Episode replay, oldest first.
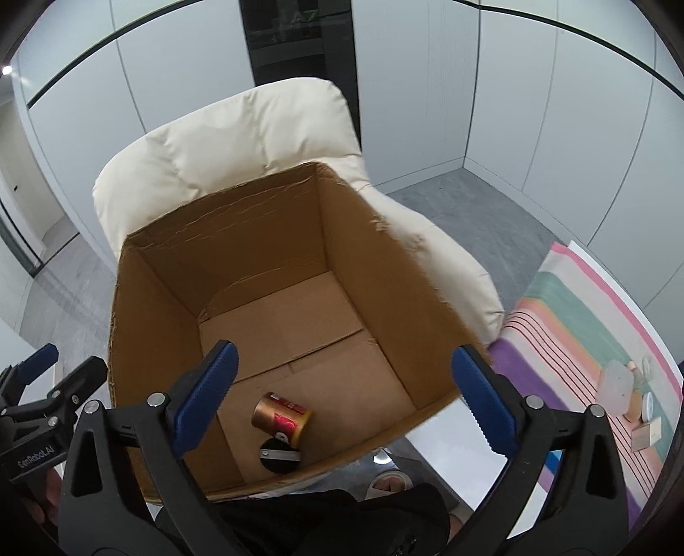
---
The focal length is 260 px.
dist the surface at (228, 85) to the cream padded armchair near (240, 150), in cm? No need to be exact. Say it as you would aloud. Forty-four centimetres.
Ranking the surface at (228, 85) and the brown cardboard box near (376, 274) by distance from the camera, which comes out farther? The surface at (228, 85).
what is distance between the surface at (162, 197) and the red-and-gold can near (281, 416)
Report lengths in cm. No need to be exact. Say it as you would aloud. Thirty-nine centimetres.
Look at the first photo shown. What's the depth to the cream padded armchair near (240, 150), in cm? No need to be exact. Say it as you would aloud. Forty-two centimetres.
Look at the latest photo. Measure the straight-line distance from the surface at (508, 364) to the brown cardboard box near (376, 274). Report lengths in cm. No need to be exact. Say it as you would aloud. Twenty-three centimetres.
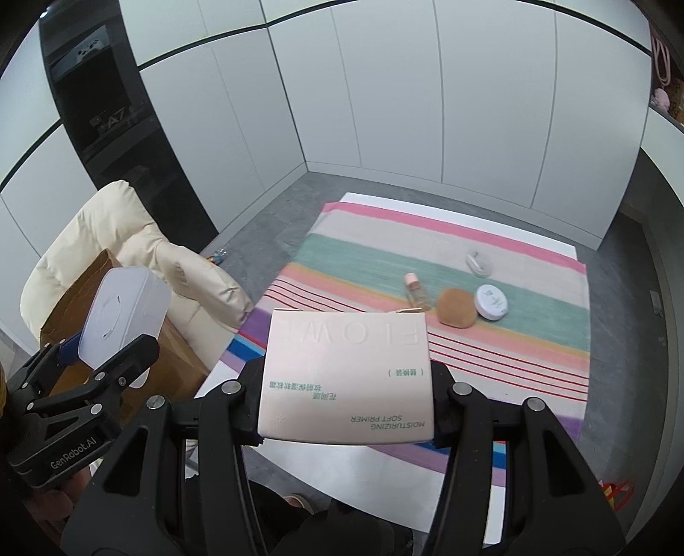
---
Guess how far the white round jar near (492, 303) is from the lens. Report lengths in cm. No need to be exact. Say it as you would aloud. Thirty-four centimetres.
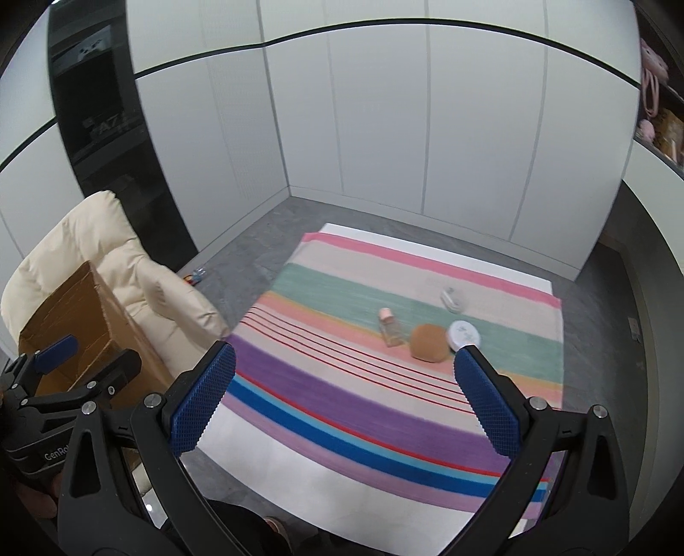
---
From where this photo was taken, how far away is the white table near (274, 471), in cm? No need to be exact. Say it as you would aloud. Twenty-six centimetres.
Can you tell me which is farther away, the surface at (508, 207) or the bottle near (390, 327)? The surface at (508, 207).
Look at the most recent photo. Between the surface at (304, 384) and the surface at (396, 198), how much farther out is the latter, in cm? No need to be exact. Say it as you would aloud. Ninety-seven centimetres.
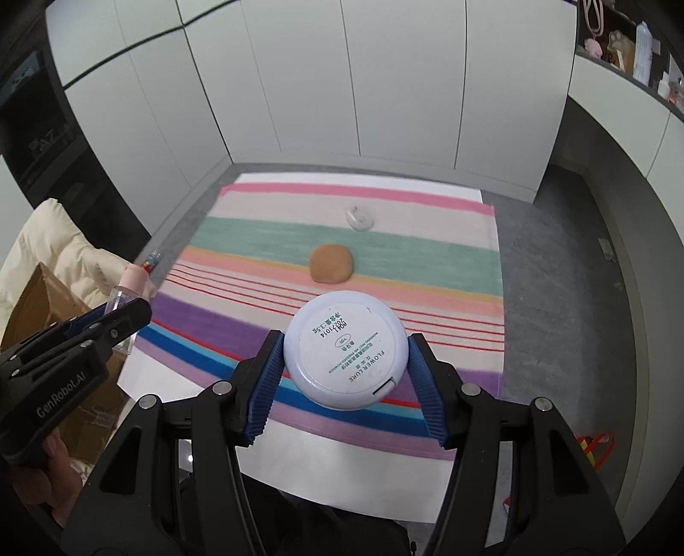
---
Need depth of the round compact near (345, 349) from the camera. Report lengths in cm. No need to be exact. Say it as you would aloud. Eleven centimetres.
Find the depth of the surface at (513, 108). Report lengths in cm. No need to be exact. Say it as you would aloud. Seventy-four centimetres.
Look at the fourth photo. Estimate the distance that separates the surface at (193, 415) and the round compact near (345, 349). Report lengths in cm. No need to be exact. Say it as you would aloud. Seven centimetres.
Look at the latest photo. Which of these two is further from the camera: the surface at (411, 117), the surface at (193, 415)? The surface at (411, 117).
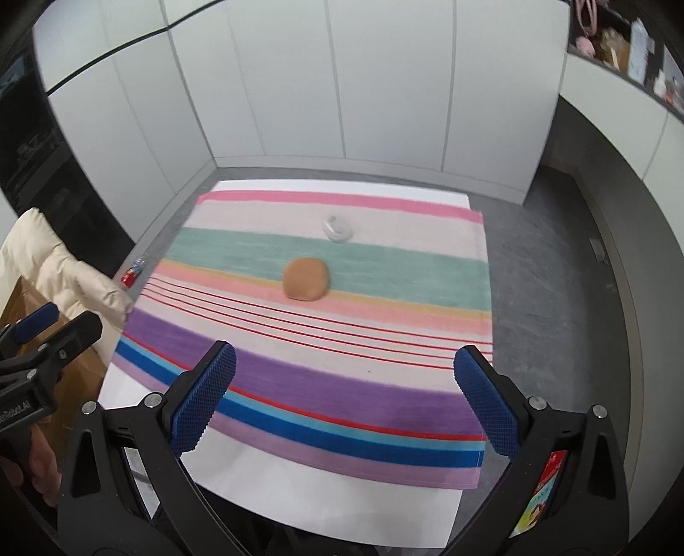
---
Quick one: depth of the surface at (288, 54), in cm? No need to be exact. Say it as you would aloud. Eighty-three centimetres.
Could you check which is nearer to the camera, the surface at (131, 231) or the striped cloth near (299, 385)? The striped cloth near (299, 385).
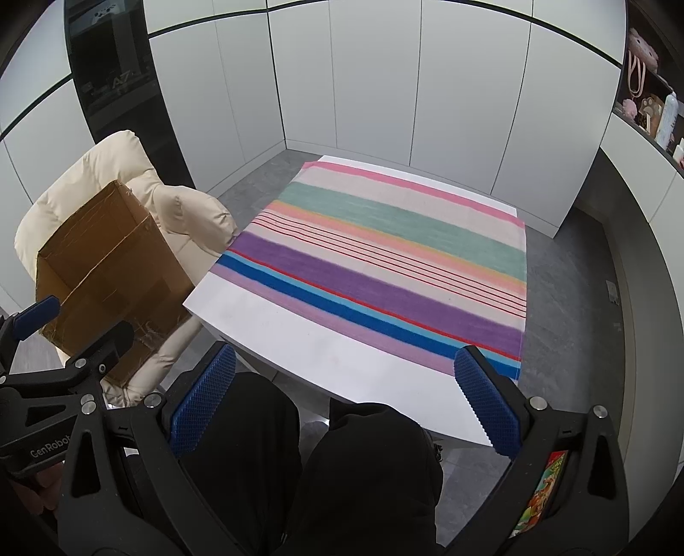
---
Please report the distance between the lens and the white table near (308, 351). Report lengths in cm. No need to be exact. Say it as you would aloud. Thirty-six centimetres.
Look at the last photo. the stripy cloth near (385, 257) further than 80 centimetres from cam No.
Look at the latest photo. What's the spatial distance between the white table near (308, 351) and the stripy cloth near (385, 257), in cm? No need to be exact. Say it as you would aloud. Twenty-one centimetres.
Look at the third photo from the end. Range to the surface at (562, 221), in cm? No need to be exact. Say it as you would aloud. Ninety-six centimetres.
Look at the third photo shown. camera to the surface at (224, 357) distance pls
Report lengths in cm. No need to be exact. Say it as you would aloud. Ten centimetres.
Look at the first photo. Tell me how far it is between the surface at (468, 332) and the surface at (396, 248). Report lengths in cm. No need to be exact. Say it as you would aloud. Nine centimetres.
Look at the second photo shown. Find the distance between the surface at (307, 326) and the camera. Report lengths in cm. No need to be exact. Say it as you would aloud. Nine centimetres.
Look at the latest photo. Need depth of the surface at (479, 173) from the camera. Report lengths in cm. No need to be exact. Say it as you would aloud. One hundred fifteen centimetres.
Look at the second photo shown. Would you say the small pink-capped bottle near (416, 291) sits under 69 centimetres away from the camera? Yes.
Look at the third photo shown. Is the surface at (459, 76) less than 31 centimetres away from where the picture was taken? No.
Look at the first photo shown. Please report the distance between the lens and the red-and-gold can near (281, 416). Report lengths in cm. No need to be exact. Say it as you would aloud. Twenty-seven centimetres.
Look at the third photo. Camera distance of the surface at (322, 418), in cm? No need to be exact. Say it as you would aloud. Thirty-two centimetres.
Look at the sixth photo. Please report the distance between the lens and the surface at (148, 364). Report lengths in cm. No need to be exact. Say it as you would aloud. Thirty-nine centimetres.
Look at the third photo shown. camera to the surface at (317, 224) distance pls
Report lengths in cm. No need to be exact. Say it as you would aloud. One hundred forty-six centimetres.
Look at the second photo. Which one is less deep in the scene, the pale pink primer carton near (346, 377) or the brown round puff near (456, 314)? The pale pink primer carton.
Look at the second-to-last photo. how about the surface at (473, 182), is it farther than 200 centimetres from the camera No.
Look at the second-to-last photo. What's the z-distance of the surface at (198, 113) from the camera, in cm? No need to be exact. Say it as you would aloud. One hundred nineteen centimetres.
